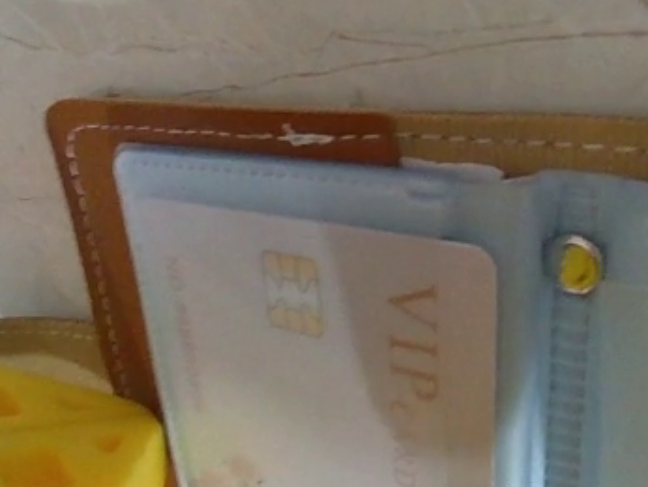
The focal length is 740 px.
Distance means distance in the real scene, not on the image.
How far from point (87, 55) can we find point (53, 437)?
0.188 feet

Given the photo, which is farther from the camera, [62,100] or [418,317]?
[62,100]

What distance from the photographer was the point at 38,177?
0.126 m

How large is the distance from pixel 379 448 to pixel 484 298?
2.8 centimetres

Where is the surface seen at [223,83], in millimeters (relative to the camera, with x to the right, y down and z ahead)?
(-13, -21, 99)

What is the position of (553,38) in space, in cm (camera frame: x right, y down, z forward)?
(2.4, -2.1, 7.7)

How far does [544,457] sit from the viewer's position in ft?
0.292

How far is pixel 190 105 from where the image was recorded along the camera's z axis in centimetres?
10.2

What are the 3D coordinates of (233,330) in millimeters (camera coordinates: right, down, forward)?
(-13, 12, 104)

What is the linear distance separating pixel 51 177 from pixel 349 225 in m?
0.062

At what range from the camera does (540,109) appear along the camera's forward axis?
8.0cm

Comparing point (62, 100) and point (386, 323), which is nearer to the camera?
point (386, 323)

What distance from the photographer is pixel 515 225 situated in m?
0.078

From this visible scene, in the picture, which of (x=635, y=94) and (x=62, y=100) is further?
(x=62, y=100)

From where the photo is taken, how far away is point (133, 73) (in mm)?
106

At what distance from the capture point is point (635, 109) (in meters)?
0.075

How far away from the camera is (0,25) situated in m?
0.116

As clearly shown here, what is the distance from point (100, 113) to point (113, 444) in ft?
0.168

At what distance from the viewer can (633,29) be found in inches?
2.87
